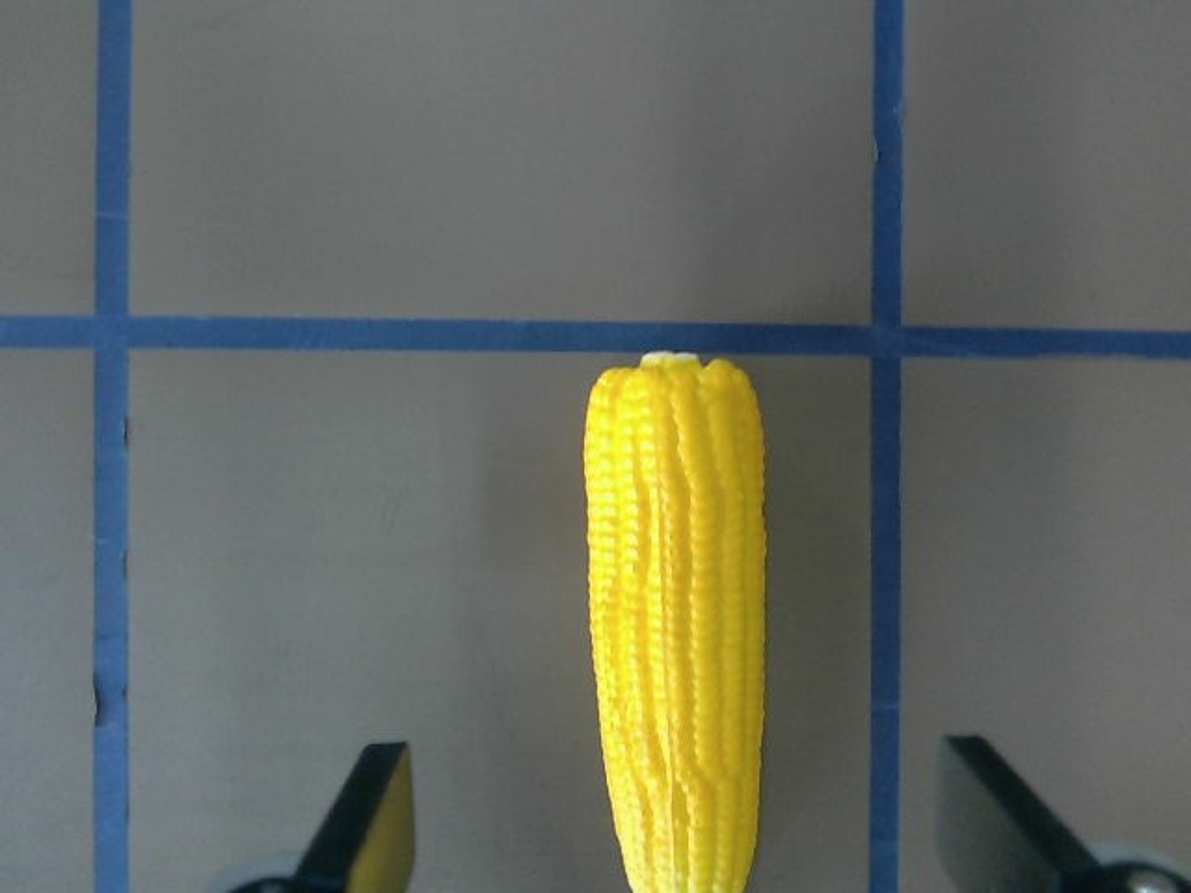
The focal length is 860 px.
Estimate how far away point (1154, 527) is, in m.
0.285
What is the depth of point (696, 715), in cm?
22.9
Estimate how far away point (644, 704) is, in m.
0.231
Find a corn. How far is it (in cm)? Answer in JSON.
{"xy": [672, 441], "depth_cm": 22.6}
